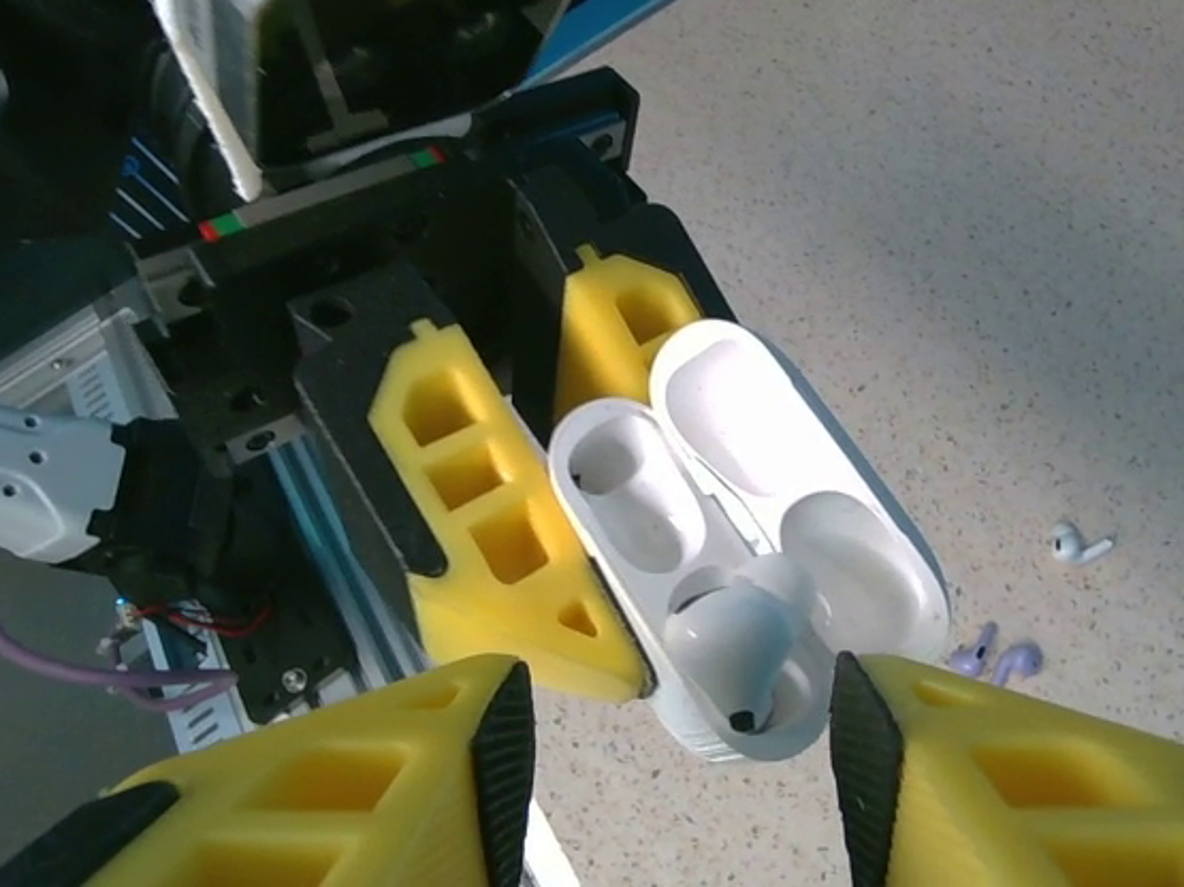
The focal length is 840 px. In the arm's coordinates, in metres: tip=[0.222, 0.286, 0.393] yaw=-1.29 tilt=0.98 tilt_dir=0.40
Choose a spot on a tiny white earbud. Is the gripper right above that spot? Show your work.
Tiny white earbud: pixel (1076, 546)
Spot straight below the gripper: (709, 719)
Gap right in the picture ≈ 0.154 m
Gap up in the picture ≈ 0.126 m
Picture right, in the arm's axes = (cos(yaw), sin(yaw)) = (cos(-1.29), sin(-1.29)) = (0.277, -0.961)
Picture up, in the arm's axes = (-sin(yaw), cos(yaw)) = (0.961, 0.277)
Move = gap right * picture right + gap up * picture up = 0.154 * (0.277, -0.961) + 0.126 * (0.961, 0.277) = (0.164, -0.113) m
Goal = tip + move = (0.222, 0.286) + (0.164, -0.113) = (0.386, 0.173) m
Length of the move = sqrt(0.164^2 + (-0.113)^2) = 0.199 m
Lined up (within 0.02 m)? 0.199 >= 0.02, so no
